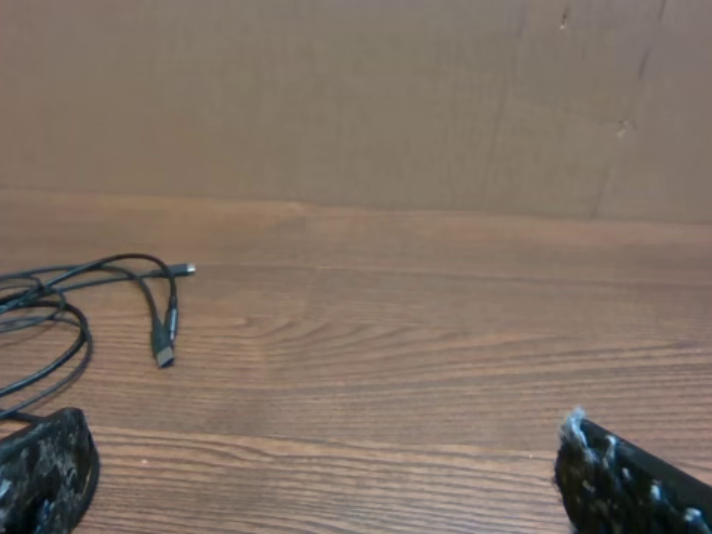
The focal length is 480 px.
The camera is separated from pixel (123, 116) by 56.9 centimetres.
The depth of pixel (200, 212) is 58.0 centimetres.
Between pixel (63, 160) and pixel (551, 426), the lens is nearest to pixel (551, 426).
